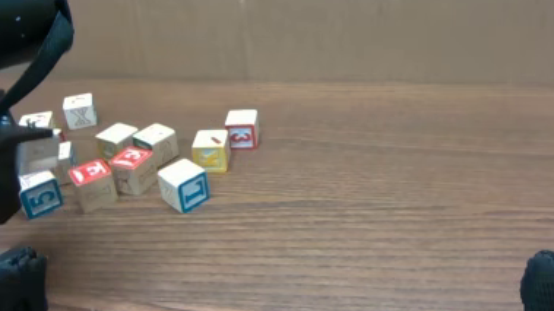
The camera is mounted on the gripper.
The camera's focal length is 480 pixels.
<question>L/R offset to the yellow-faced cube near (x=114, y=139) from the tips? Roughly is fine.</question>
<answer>Looks like 179 millimeters left.</answer>
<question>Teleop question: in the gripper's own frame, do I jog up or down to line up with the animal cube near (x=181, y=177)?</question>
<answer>It's down in the gripper's frame.</answer>
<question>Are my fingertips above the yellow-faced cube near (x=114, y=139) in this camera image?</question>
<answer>No.</answer>
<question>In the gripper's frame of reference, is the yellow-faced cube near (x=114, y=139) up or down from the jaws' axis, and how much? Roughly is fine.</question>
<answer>Move 154 millimeters down.</answer>
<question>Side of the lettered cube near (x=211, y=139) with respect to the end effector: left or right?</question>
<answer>Going by the photo, left.</answer>
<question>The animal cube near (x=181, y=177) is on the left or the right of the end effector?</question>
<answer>Pretty sure it's left.</answer>
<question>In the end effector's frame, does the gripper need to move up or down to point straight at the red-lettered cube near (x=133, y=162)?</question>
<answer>Go down.</answer>
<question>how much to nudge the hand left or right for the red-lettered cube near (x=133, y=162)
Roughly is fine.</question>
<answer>It's 147 millimeters left.</answer>
